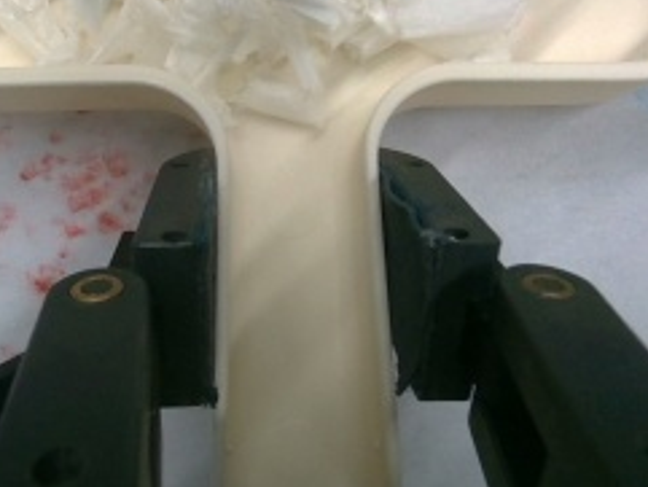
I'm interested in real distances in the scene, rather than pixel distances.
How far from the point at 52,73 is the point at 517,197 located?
0.286 ft

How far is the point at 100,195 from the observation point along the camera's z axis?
11.0 centimetres

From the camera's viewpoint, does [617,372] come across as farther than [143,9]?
No

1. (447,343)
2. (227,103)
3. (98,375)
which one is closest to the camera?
(98,375)

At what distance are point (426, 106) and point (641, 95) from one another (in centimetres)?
4.8

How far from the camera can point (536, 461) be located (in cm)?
6.8

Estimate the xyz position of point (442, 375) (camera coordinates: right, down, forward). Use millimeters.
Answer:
(16, 18, 83)

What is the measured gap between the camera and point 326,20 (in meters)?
0.097

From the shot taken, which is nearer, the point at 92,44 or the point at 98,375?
the point at 98,375

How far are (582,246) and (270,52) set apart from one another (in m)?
0.070

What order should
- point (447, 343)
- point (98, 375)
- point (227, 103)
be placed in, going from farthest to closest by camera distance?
point (227, 103) > point (447, 343) > point (98, 375)

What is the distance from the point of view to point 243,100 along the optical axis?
0.333 feet

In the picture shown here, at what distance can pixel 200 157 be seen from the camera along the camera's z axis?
0.313ft

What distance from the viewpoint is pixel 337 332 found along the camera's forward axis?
103mm

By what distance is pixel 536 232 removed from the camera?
0.118 meters

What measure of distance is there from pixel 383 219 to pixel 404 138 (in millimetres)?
22

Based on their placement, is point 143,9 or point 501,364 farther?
point 143,9

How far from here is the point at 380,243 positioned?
0.315 ft

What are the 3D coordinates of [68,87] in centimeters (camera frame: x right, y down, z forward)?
(-3.9, -2.4, 8.6)

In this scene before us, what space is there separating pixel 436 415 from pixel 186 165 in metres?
0.063

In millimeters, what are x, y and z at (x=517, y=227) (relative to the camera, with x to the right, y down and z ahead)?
(37, -3, 118)

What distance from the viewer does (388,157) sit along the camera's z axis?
0.100 meters

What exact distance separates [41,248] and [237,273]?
41mm
